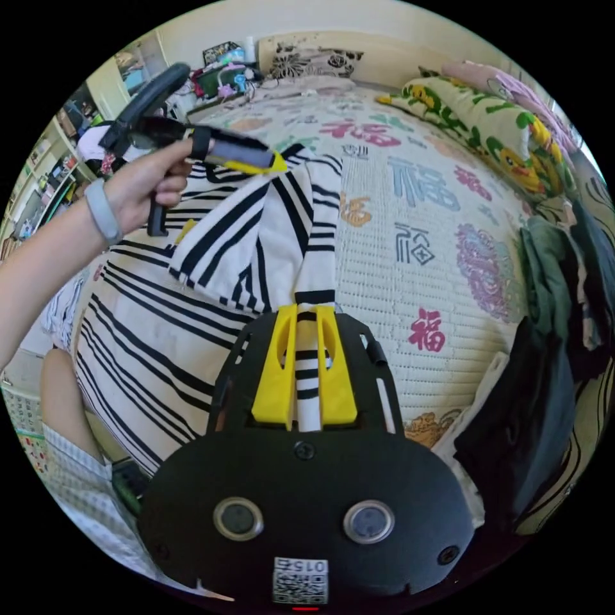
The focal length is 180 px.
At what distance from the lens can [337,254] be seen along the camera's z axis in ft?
0.78

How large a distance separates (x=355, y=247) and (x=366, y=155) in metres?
0.29

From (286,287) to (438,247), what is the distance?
246 millimetres

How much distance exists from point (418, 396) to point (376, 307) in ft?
0.41

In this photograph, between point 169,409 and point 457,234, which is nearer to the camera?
point 169,409

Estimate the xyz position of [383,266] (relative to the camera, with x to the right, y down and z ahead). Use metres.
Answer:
(0.101, -0.063, 0.228)

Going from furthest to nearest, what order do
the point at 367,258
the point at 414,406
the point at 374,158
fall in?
1. the point at 374,158
2. the point at 367,258
3. the point at 414,406

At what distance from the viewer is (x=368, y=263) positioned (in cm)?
23.0

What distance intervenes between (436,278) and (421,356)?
116mm

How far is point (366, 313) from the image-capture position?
0.21 meters

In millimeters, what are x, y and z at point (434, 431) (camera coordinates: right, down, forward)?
(159, 151, 165)

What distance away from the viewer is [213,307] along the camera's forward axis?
22.3cm

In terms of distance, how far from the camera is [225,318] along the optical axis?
0.716 feet

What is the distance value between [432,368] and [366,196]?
288 millimetres

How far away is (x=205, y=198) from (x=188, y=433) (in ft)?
1.38

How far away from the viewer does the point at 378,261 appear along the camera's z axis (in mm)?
231

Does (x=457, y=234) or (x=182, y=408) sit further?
(x=457, y=234)

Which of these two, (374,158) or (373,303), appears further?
(374,158)

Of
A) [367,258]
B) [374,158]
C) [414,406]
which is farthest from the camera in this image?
[374,158]

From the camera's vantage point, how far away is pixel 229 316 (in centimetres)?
21.7

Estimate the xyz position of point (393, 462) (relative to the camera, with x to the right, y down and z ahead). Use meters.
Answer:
(0.026, 0.045, 0.040)

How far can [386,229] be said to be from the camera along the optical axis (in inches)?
9.63

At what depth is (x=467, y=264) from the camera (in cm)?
22.3
